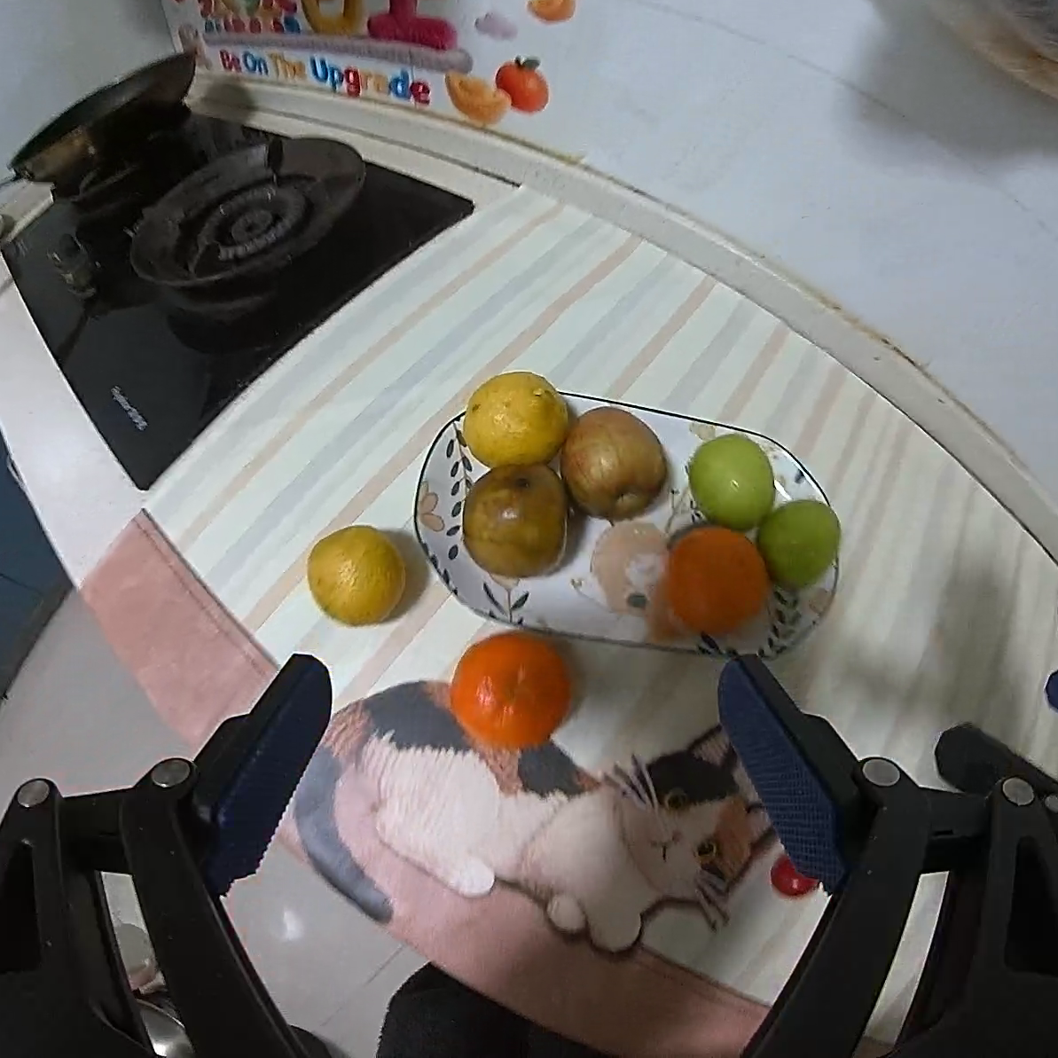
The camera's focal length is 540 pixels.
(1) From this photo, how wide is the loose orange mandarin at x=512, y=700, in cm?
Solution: 6.5
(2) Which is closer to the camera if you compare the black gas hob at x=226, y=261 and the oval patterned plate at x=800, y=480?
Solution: oval patterned plate
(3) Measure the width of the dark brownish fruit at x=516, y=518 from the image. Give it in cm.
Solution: 5.6
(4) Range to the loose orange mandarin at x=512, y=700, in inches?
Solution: 10.3
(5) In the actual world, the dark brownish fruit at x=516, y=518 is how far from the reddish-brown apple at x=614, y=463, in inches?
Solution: 2.6
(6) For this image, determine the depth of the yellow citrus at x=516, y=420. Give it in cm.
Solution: 30.0
